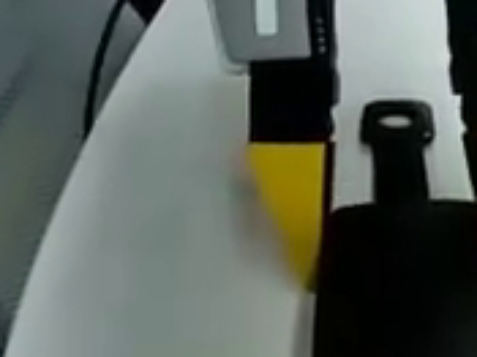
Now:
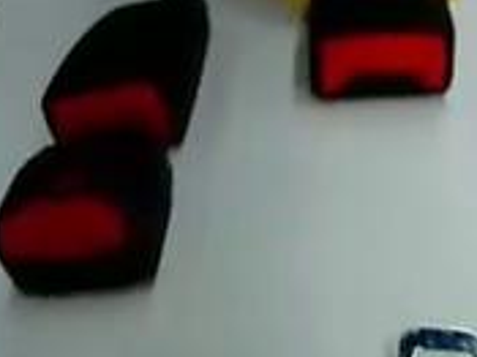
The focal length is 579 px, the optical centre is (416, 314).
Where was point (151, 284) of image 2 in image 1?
out of view
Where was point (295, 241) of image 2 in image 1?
out of view
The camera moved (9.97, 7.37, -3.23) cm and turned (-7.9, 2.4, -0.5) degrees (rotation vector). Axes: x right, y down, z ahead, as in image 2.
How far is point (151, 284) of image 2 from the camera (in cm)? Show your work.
In image 1: out of view, so can't triangulate
Depth: about 16.5 cm
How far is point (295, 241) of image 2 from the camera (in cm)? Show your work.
In image 1: out of view, so can't triangulate
Depth: about 17.5 cm
